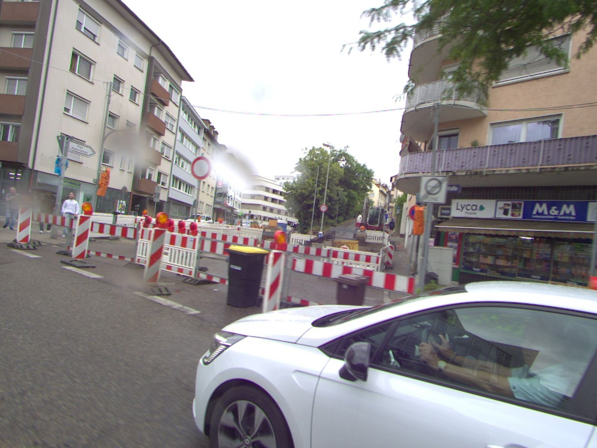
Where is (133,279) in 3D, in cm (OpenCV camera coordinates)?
(-352, 115, 806)

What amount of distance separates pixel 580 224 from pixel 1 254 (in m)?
16.9

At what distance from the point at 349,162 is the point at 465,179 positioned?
137ft

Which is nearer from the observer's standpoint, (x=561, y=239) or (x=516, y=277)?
(x=561, y=239)

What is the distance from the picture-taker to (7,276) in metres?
7.11

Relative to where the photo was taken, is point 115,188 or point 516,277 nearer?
point 516,277

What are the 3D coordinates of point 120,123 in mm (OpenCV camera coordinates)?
(-14853, -8046, 31948)

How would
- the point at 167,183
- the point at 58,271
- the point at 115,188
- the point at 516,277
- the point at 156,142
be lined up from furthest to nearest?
1. the point at 167,183
2. the point at 156,142
3. the point at 115,188
4. the point at 516,277
5. the point at 58,271

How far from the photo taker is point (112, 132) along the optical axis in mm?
25907

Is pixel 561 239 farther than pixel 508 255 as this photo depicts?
No

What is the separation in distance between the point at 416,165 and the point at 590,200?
236 inches

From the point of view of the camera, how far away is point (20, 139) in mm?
27183

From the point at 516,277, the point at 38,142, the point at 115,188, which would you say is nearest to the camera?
the point at 516,277

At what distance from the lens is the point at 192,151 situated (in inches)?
1952

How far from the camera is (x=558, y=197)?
12.2 meters

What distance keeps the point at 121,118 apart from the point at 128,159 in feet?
10.9

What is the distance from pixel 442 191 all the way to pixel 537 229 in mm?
5792

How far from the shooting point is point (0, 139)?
25.7 meters

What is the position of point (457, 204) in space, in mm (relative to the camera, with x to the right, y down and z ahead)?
(6491, -749, 14734)

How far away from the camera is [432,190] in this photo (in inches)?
315

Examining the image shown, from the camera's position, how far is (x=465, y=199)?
14610mm

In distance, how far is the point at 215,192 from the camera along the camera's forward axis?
6571 centimetres

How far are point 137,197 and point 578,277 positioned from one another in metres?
34.9
